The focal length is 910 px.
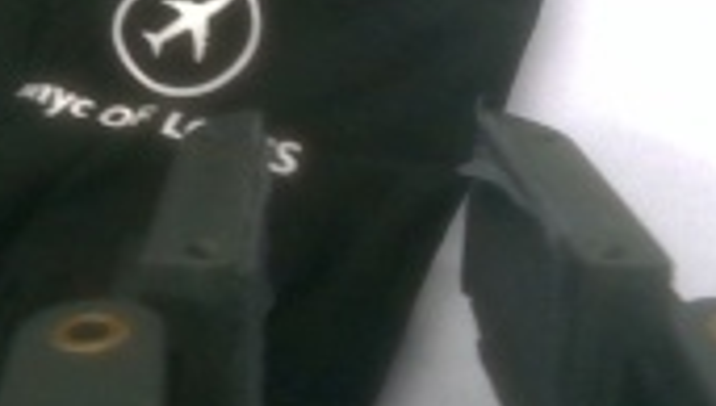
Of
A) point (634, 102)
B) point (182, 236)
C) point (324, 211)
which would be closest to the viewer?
point (182, 236)

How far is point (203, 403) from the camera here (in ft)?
0.239

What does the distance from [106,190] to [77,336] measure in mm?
67

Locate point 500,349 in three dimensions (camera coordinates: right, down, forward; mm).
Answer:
(13, 14, 91)

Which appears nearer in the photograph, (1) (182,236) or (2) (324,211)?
(1) (182,236)

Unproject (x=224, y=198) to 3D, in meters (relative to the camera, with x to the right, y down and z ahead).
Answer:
(-0.013, 0.000, 0.084)

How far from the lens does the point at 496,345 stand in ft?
0.301

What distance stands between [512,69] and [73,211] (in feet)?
0.226

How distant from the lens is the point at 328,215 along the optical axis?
4.95 inches

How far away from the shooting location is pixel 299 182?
130 millimetres

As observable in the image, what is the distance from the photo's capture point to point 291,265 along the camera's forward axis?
0.123 metres

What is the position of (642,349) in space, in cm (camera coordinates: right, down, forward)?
(2.2, 1.1, 7.3)

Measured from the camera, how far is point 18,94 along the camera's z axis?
0.144 metres

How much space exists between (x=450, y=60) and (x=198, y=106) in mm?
39

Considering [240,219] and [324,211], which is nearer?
[240,219]

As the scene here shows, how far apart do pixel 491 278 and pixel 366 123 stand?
0.049m

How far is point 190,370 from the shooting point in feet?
0.238

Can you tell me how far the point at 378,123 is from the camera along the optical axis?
0.135 metres

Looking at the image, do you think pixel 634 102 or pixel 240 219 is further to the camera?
pixel 634 102

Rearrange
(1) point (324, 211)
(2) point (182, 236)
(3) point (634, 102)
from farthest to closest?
(3) point (634, 102) → (1) point (324, 211) → (2) point (182, 236)

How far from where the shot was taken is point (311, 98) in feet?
0.454
